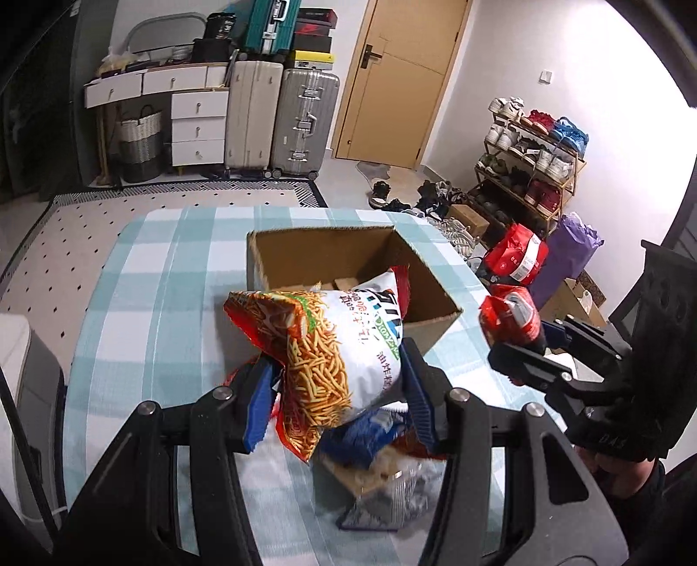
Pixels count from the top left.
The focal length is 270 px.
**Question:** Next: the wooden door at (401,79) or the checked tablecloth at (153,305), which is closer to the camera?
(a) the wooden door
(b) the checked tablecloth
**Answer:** b

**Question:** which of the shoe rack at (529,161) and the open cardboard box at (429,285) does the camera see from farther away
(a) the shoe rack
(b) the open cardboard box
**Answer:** a

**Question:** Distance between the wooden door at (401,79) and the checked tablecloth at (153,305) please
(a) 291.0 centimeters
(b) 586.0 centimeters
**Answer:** a

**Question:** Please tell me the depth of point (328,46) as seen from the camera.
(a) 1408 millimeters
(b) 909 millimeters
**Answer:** a

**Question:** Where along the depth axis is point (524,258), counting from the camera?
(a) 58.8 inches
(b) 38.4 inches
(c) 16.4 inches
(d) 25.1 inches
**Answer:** b

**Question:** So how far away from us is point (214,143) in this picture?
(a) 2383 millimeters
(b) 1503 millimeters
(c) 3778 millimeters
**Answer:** b

